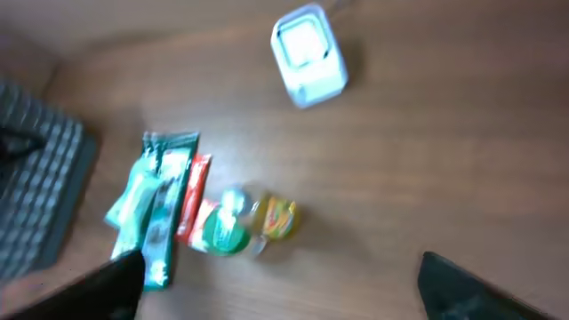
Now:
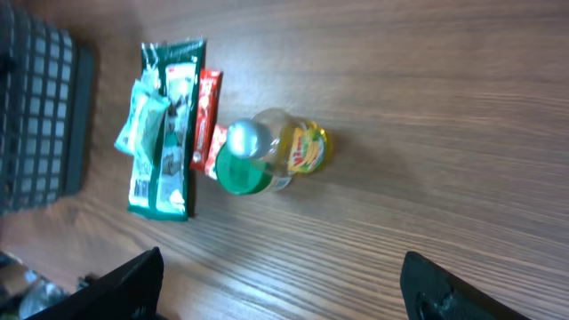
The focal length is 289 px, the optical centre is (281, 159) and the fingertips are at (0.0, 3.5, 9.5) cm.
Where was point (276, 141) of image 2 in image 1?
[257, 203]
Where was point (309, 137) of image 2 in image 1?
[281, 206]
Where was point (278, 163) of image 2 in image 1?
[257, 221]
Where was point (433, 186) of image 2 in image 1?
[375, 248]
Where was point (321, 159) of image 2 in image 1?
[290, 227]
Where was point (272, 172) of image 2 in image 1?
[251, 231]
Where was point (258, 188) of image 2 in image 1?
[239, 246]
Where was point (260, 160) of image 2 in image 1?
[243, 218]
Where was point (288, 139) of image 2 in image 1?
[265, 203]
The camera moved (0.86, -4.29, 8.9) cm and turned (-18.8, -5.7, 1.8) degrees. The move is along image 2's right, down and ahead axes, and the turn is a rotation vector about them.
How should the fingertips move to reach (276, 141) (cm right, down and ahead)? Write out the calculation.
Match in image 1: (257, 203)
Lens distortion: small
Corrected for the turn = (257, 203) rotated by (18.8, 5.7, -1.8) degrees = (286, 108)
Parallax in y = 108 - 141 = -33 px
Pixels from centre = 108 - 159 = -51 px
Depth = (focal length × move down - pixels from centre × move ahead) / parallax = (289 × (-4.29) - (-51) × 8.9) / (-33) = (-1239.81 - (-453.9)) / (-33) = -785.91 / (-33) = 23.8 cm
Right of the camera = (x - centre x) × depth / focal length = (276 - 281) × 23.8 / 289 = -0.4 cm
Down from the camera = (y - centre y) × depth / focal length = (141 - 159) × 23.8 / 289 = -1.5 cm
Offset = (right, down, depth) - fingertips = (-0.4, -1.5, 23.8) - (0.0, 3.5, 9.5) = (-0.4, -5.0, 14.3) cm
Between the fingers? no
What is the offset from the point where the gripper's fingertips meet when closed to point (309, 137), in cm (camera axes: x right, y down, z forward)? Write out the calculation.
Match in image 1: (281, 206)
Lens distortion: small
Corrected for the turn = (281, 206) rotated by (18.8, 5.7, -1.8) degrees = (310, 110)
Parallax in y = 110 - 137 = -27 px
Pixels from centre = 110 - 159 = -49 px
Depth = (focal length × move down - pixels from centre × move ahead) / parallax = (289 × (-4.29) - (-49) × 8.9) / (-27) = (-1239.81 - (-436.1)) / (-27) = -803.71 / (-27) = 29.8 cm
Right of the camera = (x - centre x) × depth / focal length = (309 - 281) × 29.8 / 289 = 2.9 cm
Down from the camera = (y - centre y) × depth / focal length = (137 - 159) × 29.8 / 289 = -2.3 cm
Offset = (right, down, depth) - fingertips = (2.9, -2.3, 29.8) - (0.0, 3.5, 9.5) = (2.9, -5.8, 20.3) cm
Between the fingers? no
